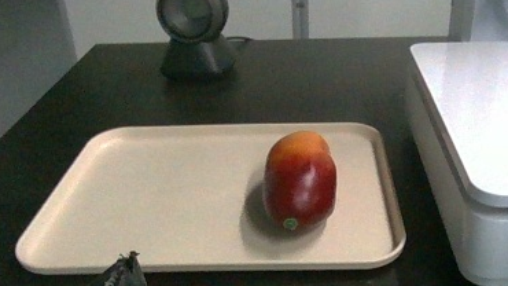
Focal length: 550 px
Input: Would the mango be too wide for fingers opened to 4 centimetres?
Output: yes
Input: Horizontally in the image, is the tray near x=142, y=200 on the left or the right of the mango?
Output: left
